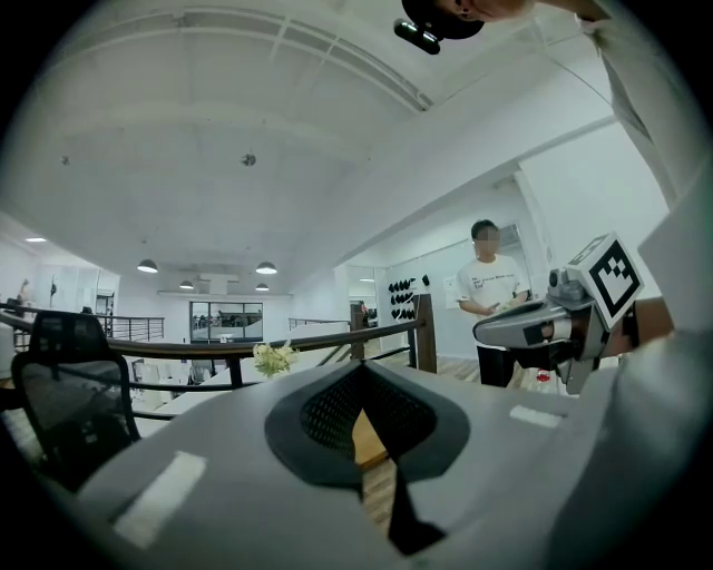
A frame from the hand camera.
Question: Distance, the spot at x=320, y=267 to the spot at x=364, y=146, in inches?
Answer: 96.5 in.

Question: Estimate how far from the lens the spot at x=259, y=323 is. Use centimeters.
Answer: 529.1 cm.

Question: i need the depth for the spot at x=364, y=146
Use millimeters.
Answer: 2212 mm.

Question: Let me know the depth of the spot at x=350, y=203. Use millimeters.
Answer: 2693 mm.

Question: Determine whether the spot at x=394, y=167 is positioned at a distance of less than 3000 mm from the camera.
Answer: Yes.

